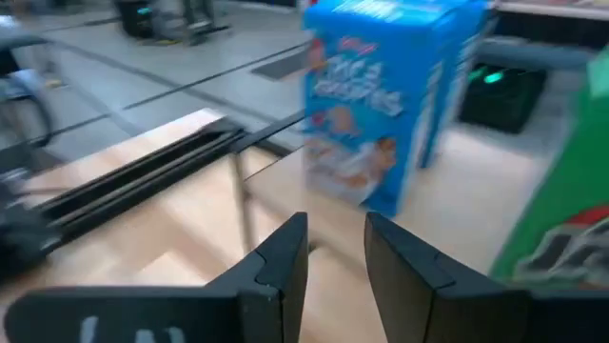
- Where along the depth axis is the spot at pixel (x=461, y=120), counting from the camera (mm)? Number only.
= 2526
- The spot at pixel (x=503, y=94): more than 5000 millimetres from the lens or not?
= no
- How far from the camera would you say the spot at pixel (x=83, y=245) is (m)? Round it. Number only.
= 0.37
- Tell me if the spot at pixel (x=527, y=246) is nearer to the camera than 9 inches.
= yes
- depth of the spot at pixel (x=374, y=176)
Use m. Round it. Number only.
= 0.19
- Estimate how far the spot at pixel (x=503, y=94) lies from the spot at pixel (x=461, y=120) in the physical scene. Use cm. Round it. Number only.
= 35
